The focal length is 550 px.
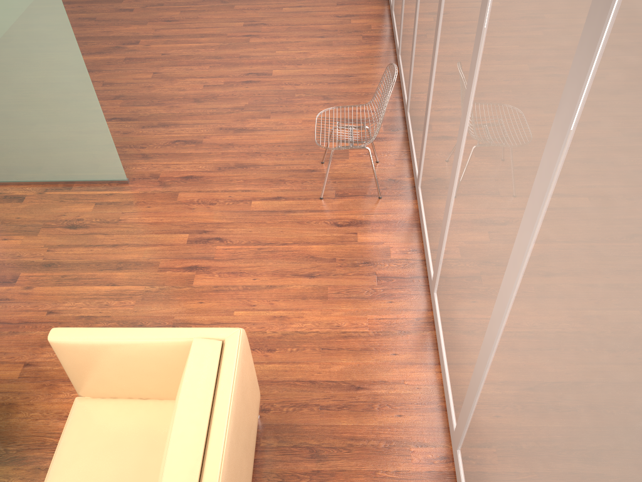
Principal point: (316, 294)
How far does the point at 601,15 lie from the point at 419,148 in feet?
9.43

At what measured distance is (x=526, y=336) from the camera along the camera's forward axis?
66.7 inches

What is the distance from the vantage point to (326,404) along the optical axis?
3044 mm

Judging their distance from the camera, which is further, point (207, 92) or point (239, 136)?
point (207, 92)

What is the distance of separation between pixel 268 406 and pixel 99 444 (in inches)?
35.9

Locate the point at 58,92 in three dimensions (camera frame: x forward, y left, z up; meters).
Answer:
(3.84, 1.79, 1.40)

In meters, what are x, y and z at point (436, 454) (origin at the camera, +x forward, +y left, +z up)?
(2.83, -0.61, -0.82)

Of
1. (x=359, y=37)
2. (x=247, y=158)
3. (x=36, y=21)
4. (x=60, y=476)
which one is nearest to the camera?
(x=60, y=476)

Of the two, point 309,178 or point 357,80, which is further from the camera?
point 357,80

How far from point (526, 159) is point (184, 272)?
8.45 ft

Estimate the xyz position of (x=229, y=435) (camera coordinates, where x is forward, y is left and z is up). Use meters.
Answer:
(2.10, 0.33, -0.53)

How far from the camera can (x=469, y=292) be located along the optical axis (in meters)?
2.47

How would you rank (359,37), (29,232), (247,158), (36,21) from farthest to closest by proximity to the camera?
1. (359,37)
2. (247,158)
3. (29,232)
4. (36,21)

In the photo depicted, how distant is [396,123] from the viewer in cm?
482

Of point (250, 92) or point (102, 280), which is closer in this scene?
point (102, 280)

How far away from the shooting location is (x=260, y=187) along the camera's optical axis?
170 inches

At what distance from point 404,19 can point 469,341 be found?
3.64 m

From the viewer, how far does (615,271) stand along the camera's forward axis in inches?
44.9

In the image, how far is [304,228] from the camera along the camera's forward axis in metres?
3.98

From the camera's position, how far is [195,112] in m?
5.06

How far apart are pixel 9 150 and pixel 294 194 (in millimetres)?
2197

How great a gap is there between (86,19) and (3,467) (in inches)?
220

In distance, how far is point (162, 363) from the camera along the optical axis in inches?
97.4
